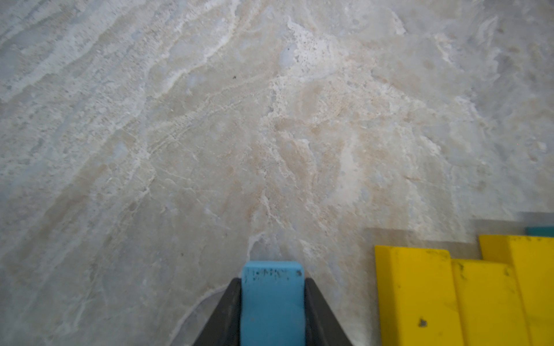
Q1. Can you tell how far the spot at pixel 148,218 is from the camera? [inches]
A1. ~4.2 inches

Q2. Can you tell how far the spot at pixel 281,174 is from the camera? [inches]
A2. ~4.5 inches

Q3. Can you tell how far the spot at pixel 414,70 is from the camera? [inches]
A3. ~5.4 inches

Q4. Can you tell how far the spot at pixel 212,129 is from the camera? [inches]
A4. ~4.7 inches

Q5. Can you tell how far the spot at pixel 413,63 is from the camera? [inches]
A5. ~5.4 inches

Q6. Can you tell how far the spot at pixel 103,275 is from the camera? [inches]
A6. ~3.9 inches

